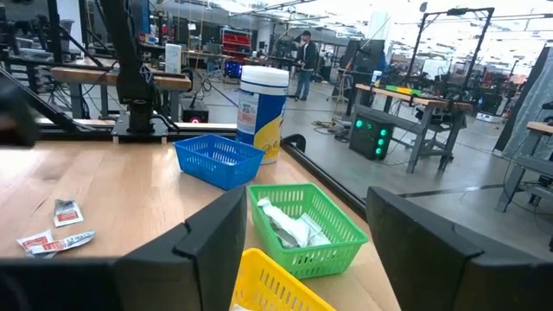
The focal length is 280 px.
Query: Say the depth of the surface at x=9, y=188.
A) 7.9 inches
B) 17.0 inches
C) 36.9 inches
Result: B
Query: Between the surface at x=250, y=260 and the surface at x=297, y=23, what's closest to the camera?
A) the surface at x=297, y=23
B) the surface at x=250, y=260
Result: B
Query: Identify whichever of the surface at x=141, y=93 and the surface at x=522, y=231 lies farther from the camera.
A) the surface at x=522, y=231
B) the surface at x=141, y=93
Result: A
